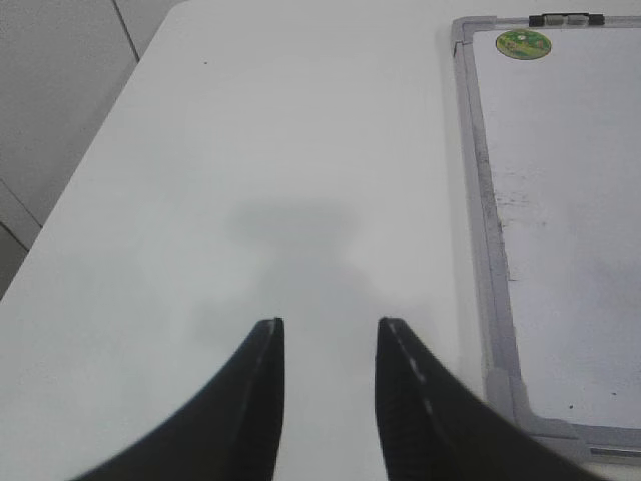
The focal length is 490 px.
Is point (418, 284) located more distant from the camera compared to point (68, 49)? Nope
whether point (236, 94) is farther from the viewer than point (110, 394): Yep
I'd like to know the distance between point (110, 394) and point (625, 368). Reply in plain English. Measured in 3D, the distance from point (110, 394) to point (625, 368) is 319mm.
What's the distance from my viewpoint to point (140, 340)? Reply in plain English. The distance between the camera and point (140, 340) comes out to 339mm.
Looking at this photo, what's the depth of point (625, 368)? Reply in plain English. The distance from the camera to point (625, 368) is 300mm.
